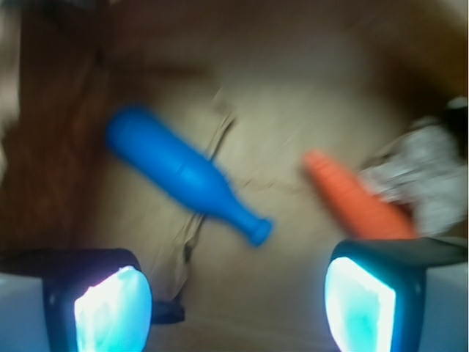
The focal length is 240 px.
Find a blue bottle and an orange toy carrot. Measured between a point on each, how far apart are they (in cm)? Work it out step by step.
Blue bottle: at (183, 176), depth ≈ 13.8 cm
Orange toy carrot: at (355, 202), depth ≈ 14.0 cm
Offset across the image ≈ 10.1 cm
Depth offset = 14.0 − 13.8 = 0.2 cm
Total distance = √(offset across the image² + depth offset²) = √(10.1² + 0.2²) = 10.1 cm
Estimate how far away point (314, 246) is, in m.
0.16
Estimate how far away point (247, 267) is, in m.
0.16
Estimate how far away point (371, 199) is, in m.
0.14
